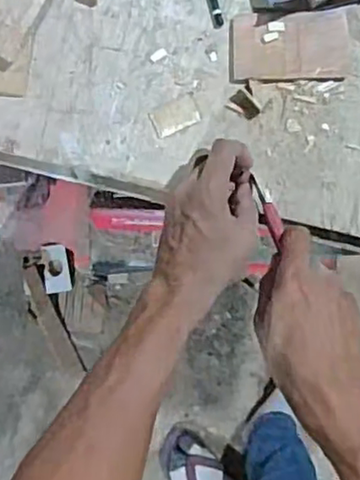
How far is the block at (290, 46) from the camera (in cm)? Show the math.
Opposite edges: (229, 49), (350, 44)
True size ≈ 11.0 cm
Size in the image = √((350 - 229)² + (49 - 44)²) = 121 px
Focal length ≈ 610 px
Distance = focal length × true size / size in the image = 610 × 11.0 / 121 = 55.5 cm
